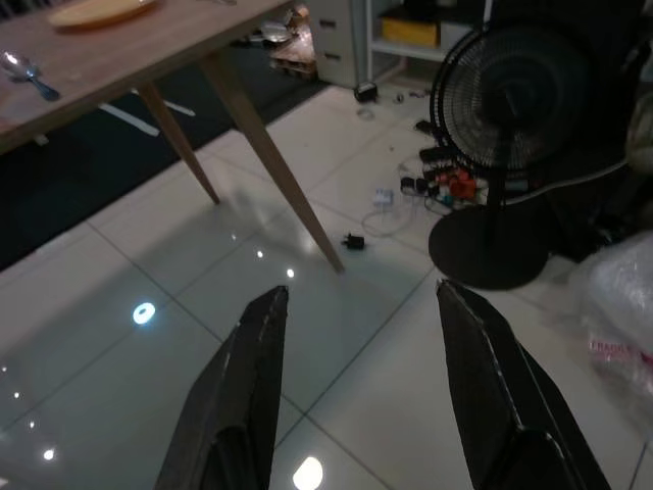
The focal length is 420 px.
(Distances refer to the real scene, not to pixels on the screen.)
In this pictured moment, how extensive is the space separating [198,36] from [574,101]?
0.707m

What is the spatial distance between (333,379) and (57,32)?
36.28 inches

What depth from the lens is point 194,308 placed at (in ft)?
3.799

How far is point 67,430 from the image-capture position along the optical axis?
0.952 meters

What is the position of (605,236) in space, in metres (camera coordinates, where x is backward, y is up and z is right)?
(-1.058, 0.013, 0.693)

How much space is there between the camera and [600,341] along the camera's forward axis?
0.833 m

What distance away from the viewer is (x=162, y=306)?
3.883 feet

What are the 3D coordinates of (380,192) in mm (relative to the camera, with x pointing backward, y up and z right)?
(-1406, 165, 161)

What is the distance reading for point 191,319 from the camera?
1132 millimetres

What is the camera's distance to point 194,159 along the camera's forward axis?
1.399 m

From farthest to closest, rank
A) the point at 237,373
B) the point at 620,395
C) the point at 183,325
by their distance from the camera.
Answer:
1. the point at 183,325
2. the point at 620,395
3. the point at 237,373

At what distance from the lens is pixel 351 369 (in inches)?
37.82

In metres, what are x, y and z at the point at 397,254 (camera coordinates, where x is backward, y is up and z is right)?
(-1.193, -0.037, 0.186)

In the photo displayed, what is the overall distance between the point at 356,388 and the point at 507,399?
90.6 centimetres

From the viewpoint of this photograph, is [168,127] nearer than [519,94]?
No

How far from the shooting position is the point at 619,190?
3.449 feet

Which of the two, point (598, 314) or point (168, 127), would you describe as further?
point (168, 127)

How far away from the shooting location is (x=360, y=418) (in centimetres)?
88.0

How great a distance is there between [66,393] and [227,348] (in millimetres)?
1189

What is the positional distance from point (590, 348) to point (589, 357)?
40 millimetres

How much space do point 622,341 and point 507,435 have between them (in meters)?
0.904

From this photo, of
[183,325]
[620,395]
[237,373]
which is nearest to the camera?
[237,373]

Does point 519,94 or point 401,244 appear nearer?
point 519,94
